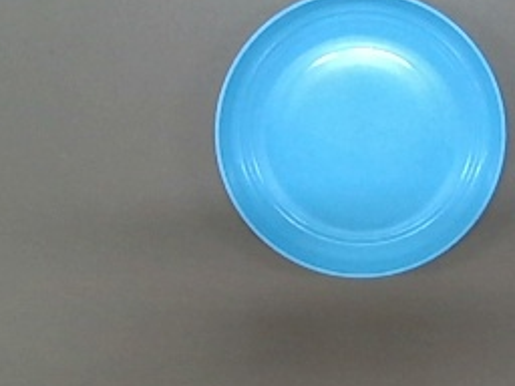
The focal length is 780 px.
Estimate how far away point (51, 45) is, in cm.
55.0
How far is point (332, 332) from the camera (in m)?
0.580
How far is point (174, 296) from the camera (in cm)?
57.8
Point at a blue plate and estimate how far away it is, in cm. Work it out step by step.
Location: (361, 119)
Edges: (216, 132), (503, 132)
Span in the image = 503 - 216 = 287 px
Real span ≈ 19.7 cm
Distance from the camera = focal length × real span / span in the image = 780 × 19.7 / 287 = 53.5 cm
